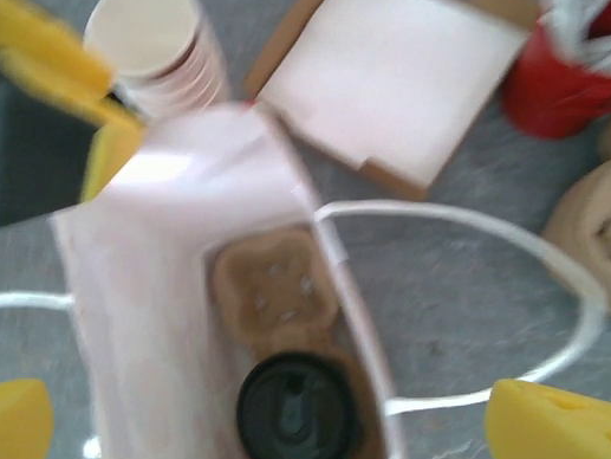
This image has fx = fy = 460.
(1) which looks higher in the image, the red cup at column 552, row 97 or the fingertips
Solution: The red cup at column 552, row 97
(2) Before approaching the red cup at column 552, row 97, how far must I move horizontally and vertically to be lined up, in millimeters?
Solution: Right: 236 millimeters; up: 3 millimeters
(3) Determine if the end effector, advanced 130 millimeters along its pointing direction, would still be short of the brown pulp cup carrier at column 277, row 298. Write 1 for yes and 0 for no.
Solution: 1
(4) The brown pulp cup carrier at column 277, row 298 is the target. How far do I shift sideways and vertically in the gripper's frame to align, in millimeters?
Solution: Right: 9 millimeters; down: 182 millimeters
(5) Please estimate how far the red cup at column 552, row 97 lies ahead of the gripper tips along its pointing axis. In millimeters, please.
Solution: About 319 millimeters
